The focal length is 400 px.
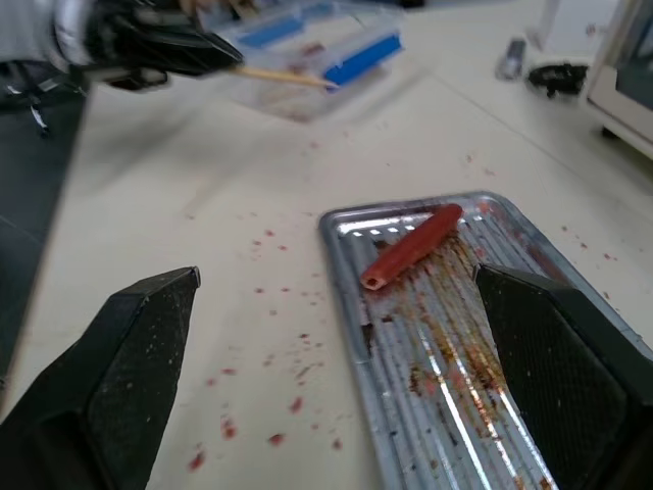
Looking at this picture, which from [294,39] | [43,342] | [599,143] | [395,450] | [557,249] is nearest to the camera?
[395,450]

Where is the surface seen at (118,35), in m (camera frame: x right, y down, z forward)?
(-0.139, -0.143, 0.273)

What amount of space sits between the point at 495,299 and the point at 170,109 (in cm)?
43.3

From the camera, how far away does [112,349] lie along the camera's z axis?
0.201 feet

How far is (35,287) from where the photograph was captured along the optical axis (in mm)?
243

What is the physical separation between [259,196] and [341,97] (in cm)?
20.3

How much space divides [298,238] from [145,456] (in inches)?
8.33

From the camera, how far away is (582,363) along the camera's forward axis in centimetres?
6.3

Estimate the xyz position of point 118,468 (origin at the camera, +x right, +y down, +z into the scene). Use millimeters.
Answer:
(-31, 34, 60)

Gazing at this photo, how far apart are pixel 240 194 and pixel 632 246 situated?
0.274m

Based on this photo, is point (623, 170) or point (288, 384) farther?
point (623, 170)

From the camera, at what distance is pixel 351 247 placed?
26.5cm

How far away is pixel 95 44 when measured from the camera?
278mm

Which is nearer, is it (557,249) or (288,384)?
(288,384)

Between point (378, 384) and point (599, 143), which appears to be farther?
point (599, 143)

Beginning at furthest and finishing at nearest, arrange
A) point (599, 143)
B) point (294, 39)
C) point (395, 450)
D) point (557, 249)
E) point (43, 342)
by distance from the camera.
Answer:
point (294, 39)
point (599, 143)
point (557, 249)
point (43, 342)
point (395, 450)

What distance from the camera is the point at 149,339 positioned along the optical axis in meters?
0.072

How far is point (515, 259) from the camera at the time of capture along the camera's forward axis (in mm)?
253

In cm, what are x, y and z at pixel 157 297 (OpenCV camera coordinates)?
(-3.1, 1.0, 7.7)

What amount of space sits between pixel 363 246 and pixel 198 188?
14.7 cm

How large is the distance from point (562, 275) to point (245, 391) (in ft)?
0.627

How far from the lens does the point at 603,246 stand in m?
0.258

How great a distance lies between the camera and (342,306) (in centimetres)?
22.6
